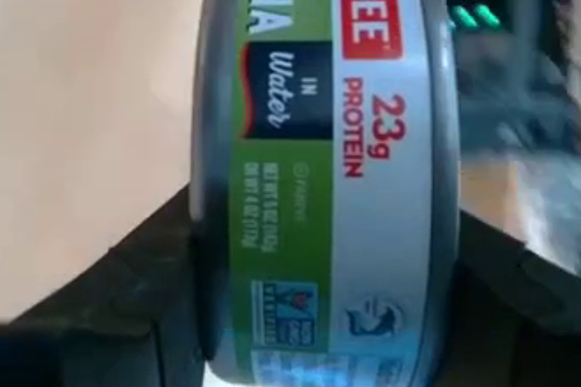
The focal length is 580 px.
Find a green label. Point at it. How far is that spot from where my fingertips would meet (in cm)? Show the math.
Where the fingertips would meet: pixel (291, 207), depth ≈ 10.9 cm
Green label: pixel (315, 147), depth ≈ 7.6 cm
Forward = object depth − fingertip depth = 7.6 − 10.9 = -3.3 cm
Right of the fingertips ≈ 0.0 cm
Down from the fingertips ≈ -1.3 cm
Total distance = √(forward² + right² + down²) = √((-3.3)² + 0.0² + (-1.3)²) = 3.5 cm
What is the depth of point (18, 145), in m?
0.246
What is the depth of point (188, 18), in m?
0.343
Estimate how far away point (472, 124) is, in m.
3.421
